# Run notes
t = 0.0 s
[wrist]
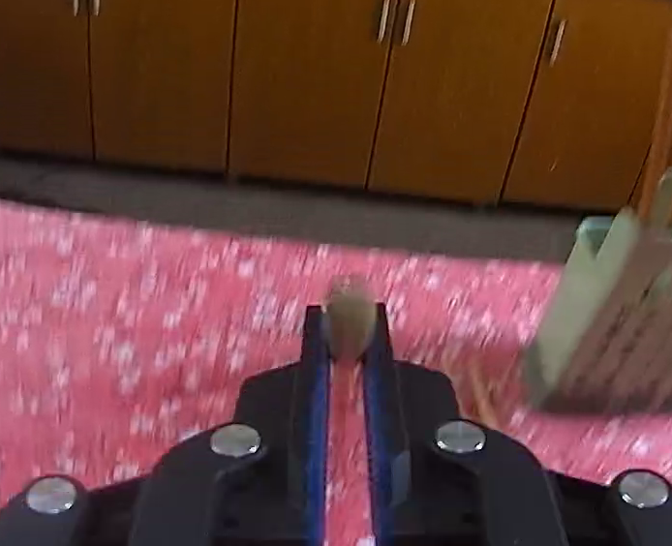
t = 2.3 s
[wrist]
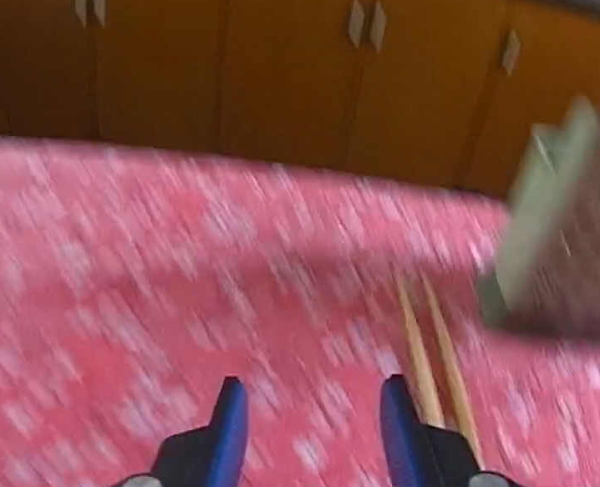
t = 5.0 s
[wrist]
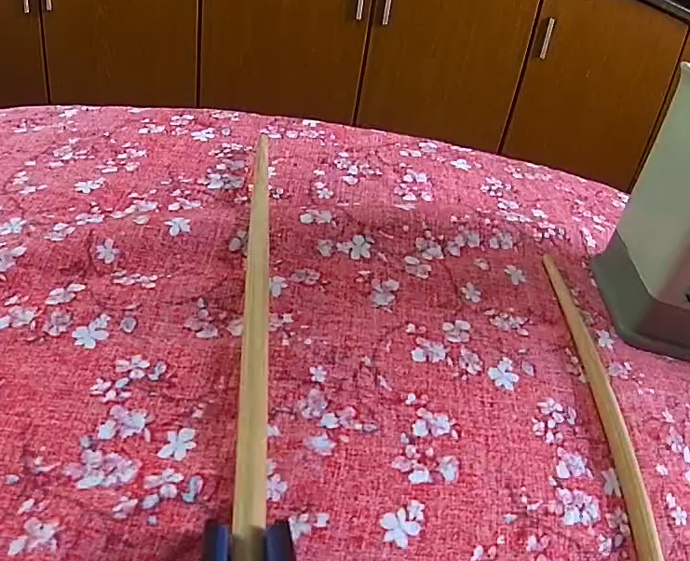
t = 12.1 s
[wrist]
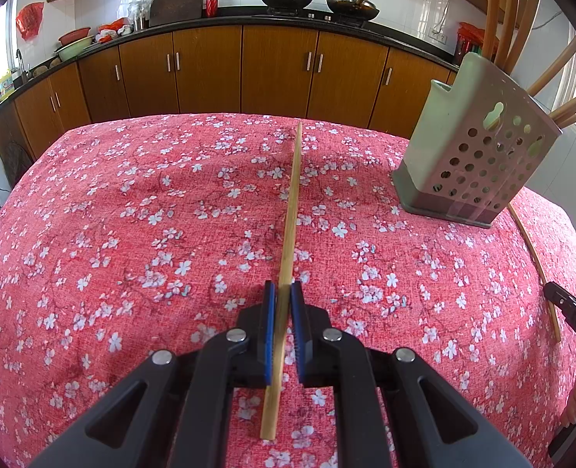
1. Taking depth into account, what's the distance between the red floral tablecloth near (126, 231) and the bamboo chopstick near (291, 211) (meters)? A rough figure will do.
About 0.1 meters.
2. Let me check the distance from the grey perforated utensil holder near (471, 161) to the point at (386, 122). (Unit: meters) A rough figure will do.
~1.3 meters
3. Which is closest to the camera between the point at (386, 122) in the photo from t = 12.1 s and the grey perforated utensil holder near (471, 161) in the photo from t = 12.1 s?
The grey perforated utensil holder near (471, 161) in the photo from t = 12.1 s sits closer.
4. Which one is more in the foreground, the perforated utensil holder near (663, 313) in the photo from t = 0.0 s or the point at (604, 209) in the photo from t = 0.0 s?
The perforated utensil holder near (663, 313) in the photo from t = 0.0 s is nearer the lens.
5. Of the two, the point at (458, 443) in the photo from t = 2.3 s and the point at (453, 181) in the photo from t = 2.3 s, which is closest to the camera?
Closer: the point at (458, 443) in the photo from t = 2.3 s
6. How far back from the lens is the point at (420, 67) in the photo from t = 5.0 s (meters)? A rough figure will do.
Somewhere near 1.3 meters.
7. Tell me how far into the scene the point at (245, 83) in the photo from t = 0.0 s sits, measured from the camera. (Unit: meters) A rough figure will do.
Estimated at 1.4 meters.
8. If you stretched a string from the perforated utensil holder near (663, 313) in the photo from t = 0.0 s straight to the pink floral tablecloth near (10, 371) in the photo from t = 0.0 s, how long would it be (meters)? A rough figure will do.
The distance is about 0.4 meters.
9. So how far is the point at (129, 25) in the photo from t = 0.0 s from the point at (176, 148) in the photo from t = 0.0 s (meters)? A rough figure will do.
I get 0.4 meters.
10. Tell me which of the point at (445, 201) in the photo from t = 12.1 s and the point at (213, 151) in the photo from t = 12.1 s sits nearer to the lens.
the point at (445, 201) in the photo from t = 12.1 s
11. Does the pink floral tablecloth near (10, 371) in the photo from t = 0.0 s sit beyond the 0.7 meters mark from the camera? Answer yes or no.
No
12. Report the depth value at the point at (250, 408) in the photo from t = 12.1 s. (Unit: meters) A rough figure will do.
It's 0.1 meters away.
